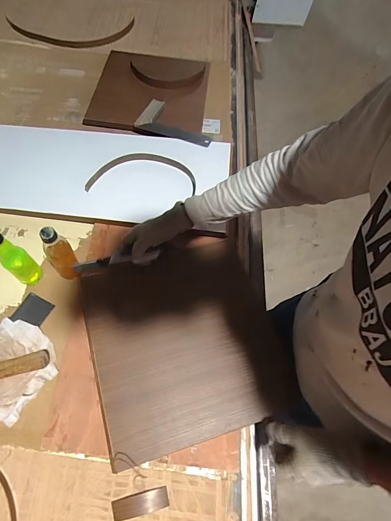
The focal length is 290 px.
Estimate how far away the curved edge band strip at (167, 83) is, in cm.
98.3
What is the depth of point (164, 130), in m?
0.88
